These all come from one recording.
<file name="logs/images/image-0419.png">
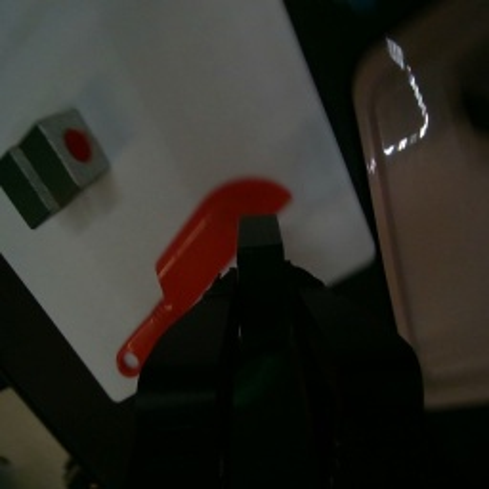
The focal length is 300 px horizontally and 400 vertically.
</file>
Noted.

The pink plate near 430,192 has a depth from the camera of 18.6 cm.
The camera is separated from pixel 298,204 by 20.0 cm.
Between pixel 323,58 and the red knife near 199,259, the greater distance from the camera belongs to the red knife near 199,259.
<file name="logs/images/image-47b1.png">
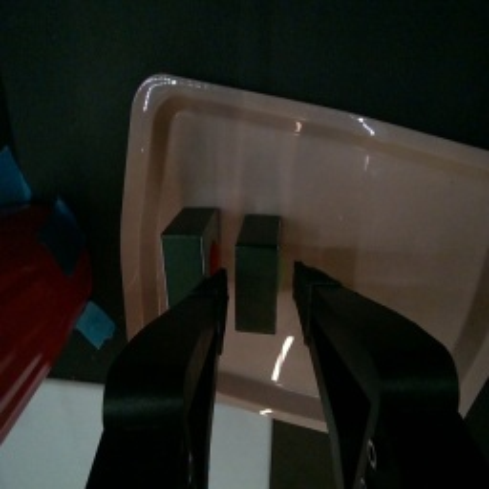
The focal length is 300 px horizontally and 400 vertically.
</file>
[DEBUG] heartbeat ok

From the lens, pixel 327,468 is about 21.8 cm away.
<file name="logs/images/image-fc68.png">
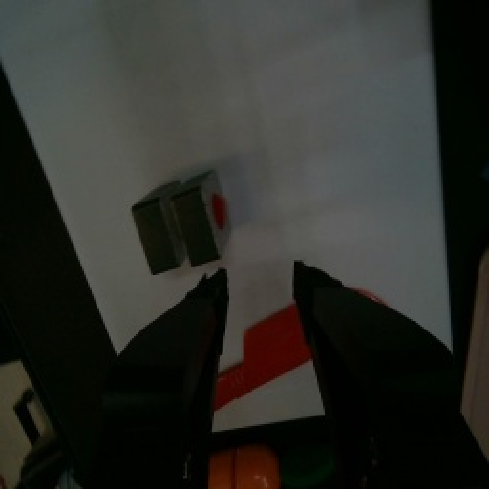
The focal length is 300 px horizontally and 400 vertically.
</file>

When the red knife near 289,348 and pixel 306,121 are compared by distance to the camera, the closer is pixel 306,121.
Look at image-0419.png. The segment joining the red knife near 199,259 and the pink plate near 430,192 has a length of 15.8 cm.
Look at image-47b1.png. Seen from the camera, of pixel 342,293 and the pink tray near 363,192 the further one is the pink tray near 363,192.
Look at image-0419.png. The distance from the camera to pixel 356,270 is 21.1 cm.
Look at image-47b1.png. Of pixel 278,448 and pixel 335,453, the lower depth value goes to pixel 335,453.
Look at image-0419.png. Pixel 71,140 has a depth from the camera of 18.2 cm.
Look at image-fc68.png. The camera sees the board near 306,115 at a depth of 18.7 cm.
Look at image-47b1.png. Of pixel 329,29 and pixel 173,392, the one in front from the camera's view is pixel 173,392.
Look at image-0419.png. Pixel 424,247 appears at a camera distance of 19.9 cm.
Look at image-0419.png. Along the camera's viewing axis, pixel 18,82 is 19.4 cm out.
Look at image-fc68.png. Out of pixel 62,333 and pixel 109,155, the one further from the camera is pixel 62,333.
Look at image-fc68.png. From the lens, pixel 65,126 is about 21.0 cm away.
